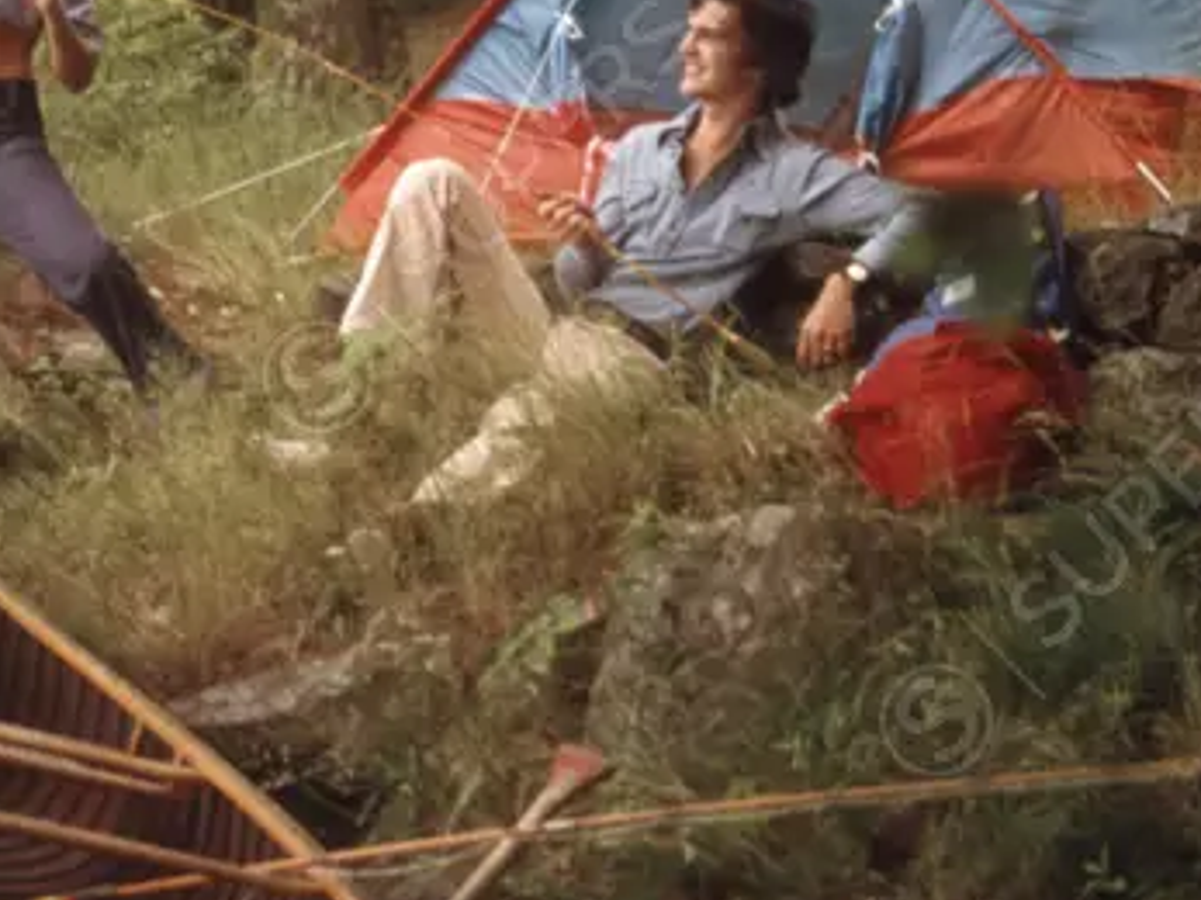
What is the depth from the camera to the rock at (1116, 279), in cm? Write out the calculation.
Edges: (1123, 229), (1123, 348)
Physical size parallel to the image plane ≈ 27.7 cm
Size in pixels = 348 - 229 = 119 px
Focal length ≈ 3540 px
Depth = focal length × physical size / size in pixels = 3540 × 27.7 / 119 = 824.0 cm
